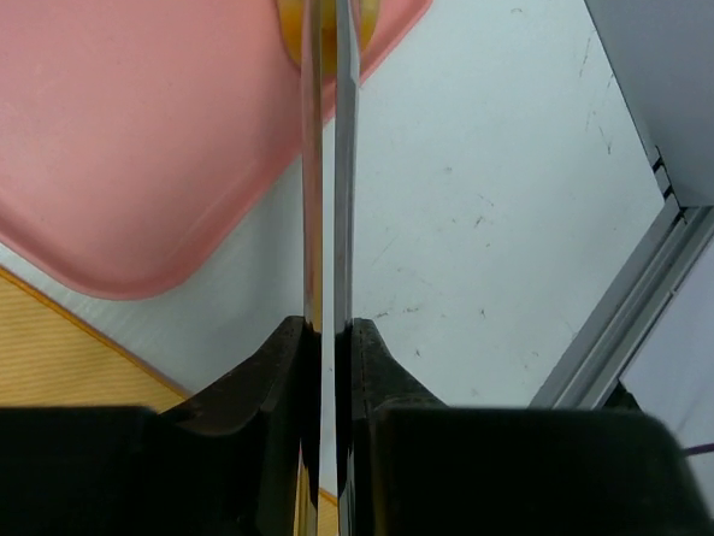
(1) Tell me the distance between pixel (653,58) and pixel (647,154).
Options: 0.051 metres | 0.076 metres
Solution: 0.076 metres
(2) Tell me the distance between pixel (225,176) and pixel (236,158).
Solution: 0.009 metres
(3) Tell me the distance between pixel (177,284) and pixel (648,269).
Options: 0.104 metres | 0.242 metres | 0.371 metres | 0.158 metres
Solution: 0.371 metres
